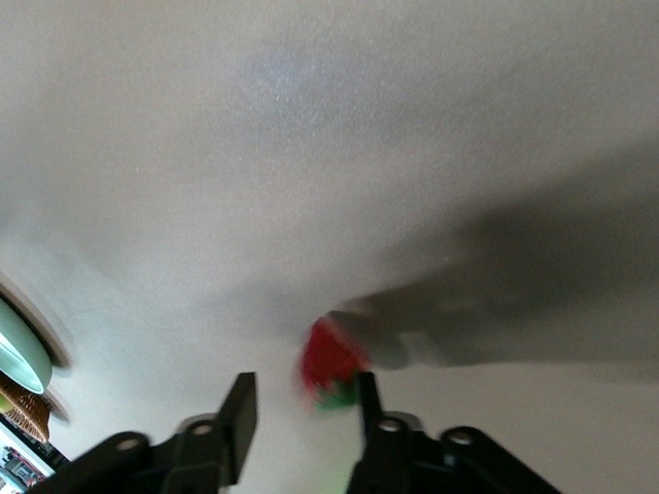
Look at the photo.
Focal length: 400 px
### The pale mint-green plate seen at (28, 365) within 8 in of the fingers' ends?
nope

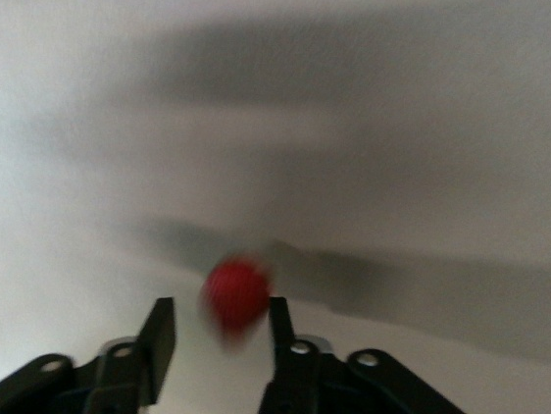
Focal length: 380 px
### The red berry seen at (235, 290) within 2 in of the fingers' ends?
yep

